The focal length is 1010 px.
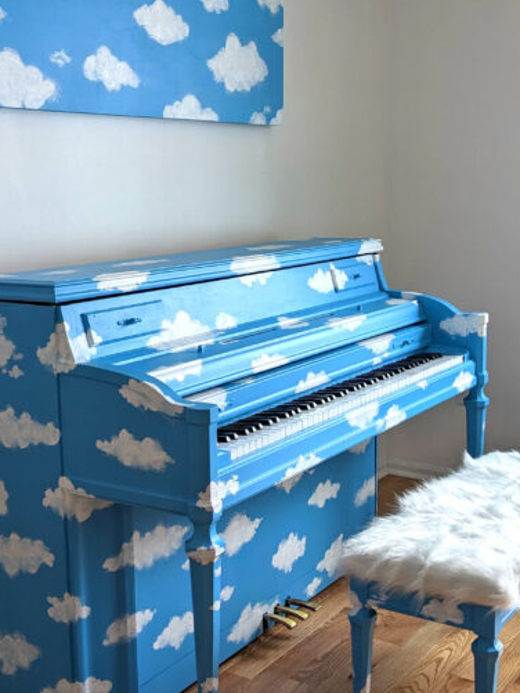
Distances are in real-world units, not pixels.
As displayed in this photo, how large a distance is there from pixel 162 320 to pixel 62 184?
1.72ft

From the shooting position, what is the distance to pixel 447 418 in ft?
13.4

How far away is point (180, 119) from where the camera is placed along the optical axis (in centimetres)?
293

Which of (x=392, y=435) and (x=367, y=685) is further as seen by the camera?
(x=392, y=435)

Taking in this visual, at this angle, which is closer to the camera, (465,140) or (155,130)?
(155,130)

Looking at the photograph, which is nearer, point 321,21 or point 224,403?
point 224,403

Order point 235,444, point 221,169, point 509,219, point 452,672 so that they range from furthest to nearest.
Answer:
1. point 509,219
2. point 221,169
3. point 452,672
4. point 235,444

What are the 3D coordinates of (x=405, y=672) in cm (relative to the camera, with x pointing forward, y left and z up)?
(263, -38, -85)

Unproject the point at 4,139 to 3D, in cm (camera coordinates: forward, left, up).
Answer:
(245, 61, 49)

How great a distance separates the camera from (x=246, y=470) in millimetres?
2140

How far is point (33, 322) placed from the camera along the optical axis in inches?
85.0

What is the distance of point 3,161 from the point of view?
8.07 ft

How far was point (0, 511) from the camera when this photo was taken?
233 cm

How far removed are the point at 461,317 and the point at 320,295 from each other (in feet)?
1.72

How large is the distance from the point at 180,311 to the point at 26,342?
388 mm

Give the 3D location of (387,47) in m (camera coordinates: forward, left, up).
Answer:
(4.02, -0.51, 1.20)

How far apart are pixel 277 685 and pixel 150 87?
1616 millimetres

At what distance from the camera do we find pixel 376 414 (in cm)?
263

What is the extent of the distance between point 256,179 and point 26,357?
1360 mm

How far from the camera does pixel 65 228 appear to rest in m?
2.65

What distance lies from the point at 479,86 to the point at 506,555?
231cm

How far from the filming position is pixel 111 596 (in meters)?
2.31

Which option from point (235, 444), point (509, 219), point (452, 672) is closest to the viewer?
point (235, 444)
